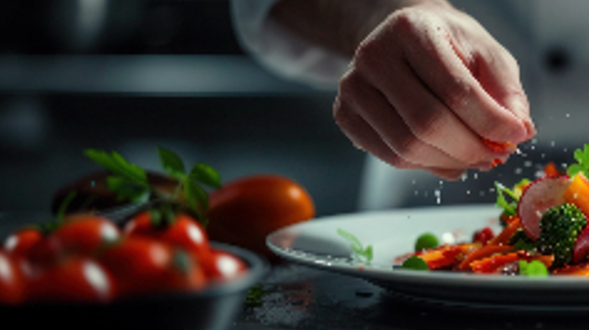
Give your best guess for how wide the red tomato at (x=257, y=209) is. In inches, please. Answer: Close to 2.2 inches.
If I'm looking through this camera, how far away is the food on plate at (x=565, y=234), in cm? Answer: The camera is 74.9 centimeters from the food on plate at (x=565, y=234).
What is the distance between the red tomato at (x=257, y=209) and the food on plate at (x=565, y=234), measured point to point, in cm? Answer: Estimated: 22.2 centimeters.
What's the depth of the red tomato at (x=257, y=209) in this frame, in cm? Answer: 89.8 centimeters from the camera.
